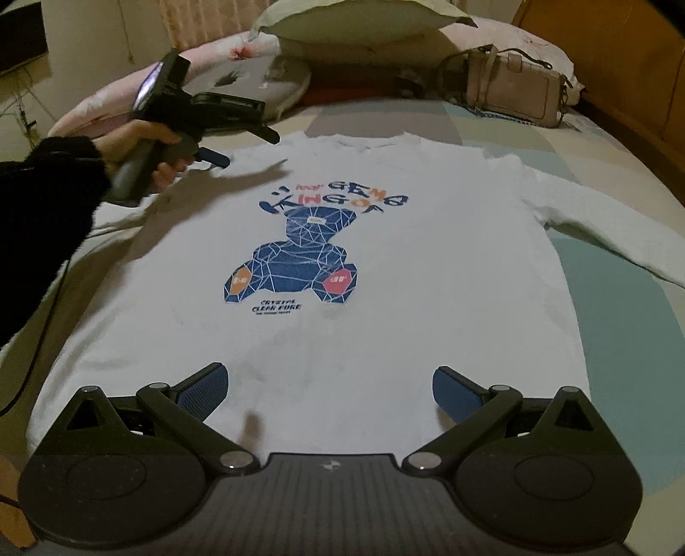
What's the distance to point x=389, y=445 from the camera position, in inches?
5.8 in
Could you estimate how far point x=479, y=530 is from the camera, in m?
0.035 m
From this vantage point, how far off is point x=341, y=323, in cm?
20.1 cm
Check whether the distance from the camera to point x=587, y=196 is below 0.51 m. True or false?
true
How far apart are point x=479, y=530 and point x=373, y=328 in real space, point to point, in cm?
16.2 cm
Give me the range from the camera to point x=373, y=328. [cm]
19.6 cm
